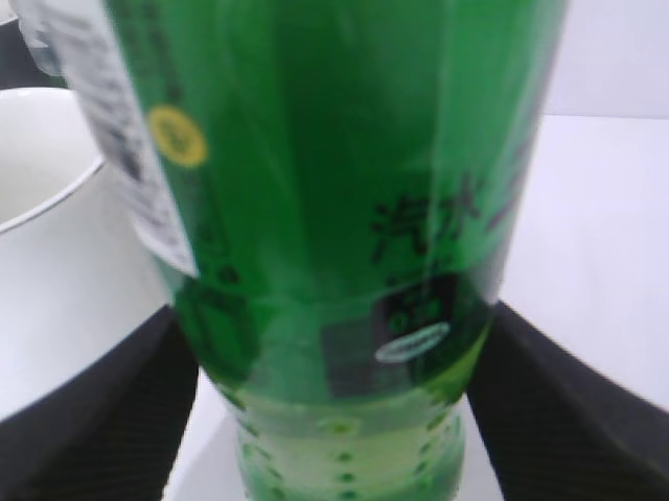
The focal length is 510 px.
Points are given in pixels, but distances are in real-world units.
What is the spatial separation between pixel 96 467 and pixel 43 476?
0.01 meters

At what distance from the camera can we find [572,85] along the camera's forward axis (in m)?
0.27

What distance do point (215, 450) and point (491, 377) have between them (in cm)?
8.8

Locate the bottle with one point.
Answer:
(335, 188)

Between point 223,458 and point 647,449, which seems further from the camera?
point 223,458

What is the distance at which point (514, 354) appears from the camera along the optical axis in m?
0.09

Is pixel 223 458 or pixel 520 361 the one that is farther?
pixel 223 458

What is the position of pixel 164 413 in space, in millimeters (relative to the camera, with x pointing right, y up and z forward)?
(-34, -36, 102)

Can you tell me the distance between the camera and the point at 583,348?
16.4 cm

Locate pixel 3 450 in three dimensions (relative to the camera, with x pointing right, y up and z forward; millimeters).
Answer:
(-43, -28, 67)

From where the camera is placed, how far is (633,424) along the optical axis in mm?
70

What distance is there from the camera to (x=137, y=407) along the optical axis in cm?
9.0

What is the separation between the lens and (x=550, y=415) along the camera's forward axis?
7.8 cm

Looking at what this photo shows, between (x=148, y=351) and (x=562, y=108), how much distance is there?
0.26 metres

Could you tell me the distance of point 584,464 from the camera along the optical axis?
0.221 feet

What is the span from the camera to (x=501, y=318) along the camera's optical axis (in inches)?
4.09

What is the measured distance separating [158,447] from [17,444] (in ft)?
0.11

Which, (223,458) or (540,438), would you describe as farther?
(223,458)
